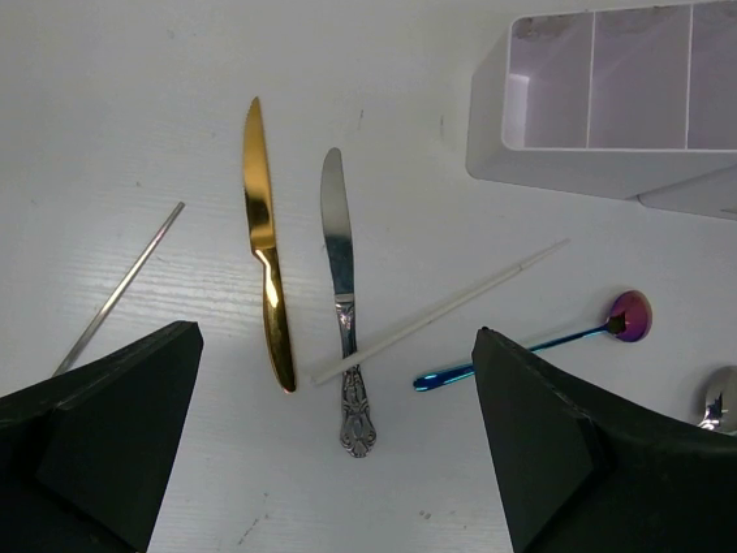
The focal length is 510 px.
> what depth is the gold knife @ 263,243 at
Use inches. Reply in plain English.
About 14.6 in from the camera.
> Find the depth of the white stick @ 439,311. Use inches. Reply in plain English.
It's 15.3 in away.
> What is the distance between the camera and the spot at 456,137 in inches? Reply in plain English.
Somewhere near 15.9 in.
> How far from the camera would you say the spot at 561,108 is in inches? Reply in plain English.
14.0 in.
> Under 22 in from the camera, the spot at 1,139?
Yep
> Not the pixel distance, the real one: how far is the spot at 69,322 from the gold knife @ 263,243 in inches? Reply in plain English.
Roughly 5.7 in.
